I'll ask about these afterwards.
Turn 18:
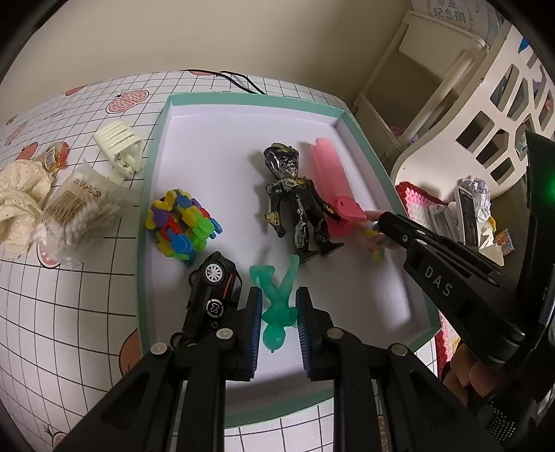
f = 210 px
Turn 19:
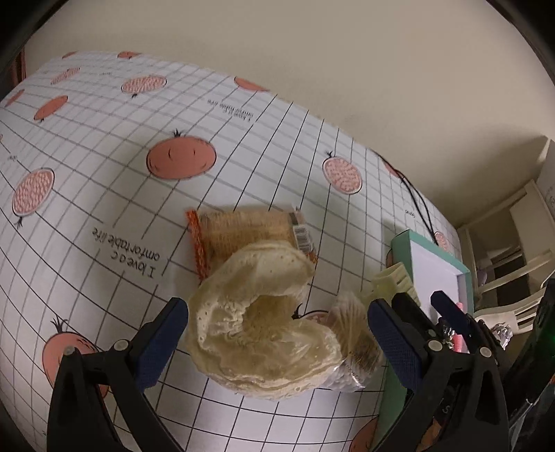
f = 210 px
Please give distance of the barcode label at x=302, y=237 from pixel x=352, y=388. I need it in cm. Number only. 13.1
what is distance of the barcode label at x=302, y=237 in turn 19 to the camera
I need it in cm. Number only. 16.6
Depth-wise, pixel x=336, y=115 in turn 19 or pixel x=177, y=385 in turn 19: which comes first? pixel x=177, y=385 in turn 19
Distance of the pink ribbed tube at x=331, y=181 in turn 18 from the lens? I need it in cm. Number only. 18.0
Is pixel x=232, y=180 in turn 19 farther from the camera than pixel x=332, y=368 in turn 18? yes
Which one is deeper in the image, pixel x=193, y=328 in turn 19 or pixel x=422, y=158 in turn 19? pixel x=422, y=158 in turn 19
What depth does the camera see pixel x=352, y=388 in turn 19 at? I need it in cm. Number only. 13.0
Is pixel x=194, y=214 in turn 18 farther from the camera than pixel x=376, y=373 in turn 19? no
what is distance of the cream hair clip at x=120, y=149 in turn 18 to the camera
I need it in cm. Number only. 11.4
